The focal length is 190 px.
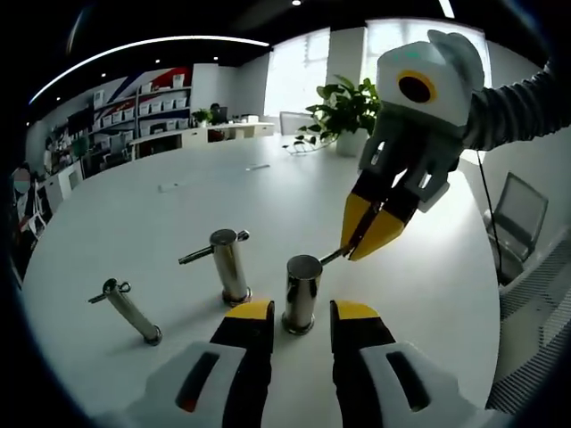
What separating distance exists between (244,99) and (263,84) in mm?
900

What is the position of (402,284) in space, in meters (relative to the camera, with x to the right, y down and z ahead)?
(0.111, 0.071, 0.169)

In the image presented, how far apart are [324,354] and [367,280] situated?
91mm

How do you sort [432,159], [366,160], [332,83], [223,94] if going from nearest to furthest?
[432,159] < [366,160] < [332,83] < [223,94]

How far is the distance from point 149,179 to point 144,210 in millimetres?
205

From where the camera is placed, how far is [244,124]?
2.923 m

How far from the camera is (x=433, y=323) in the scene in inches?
4.85

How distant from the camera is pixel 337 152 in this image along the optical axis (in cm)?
77.1

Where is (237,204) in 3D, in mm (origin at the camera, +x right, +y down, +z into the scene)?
(-96, -22, 295)

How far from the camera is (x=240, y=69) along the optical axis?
4098 mm

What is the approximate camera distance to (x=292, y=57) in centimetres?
286.3

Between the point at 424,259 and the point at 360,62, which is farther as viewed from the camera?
the point at 360,62

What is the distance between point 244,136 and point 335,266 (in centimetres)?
349.2

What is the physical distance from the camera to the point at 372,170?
0.448 feet

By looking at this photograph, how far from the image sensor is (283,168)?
48.5 cm

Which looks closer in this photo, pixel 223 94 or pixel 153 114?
pixel 153 114

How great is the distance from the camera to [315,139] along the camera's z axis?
2.054ft
